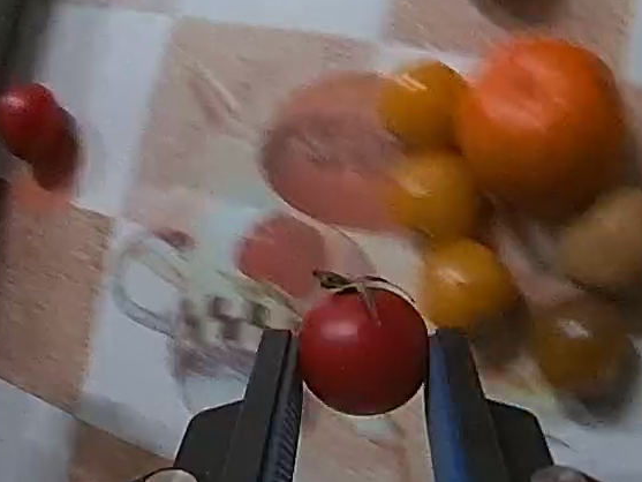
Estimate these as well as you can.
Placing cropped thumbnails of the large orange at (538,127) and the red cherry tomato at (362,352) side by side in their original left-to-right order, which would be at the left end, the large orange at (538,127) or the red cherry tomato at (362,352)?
the red cherry tomato
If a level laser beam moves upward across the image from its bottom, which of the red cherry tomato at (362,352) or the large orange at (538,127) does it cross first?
the red cherry tomato
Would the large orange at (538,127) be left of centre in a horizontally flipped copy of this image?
yes
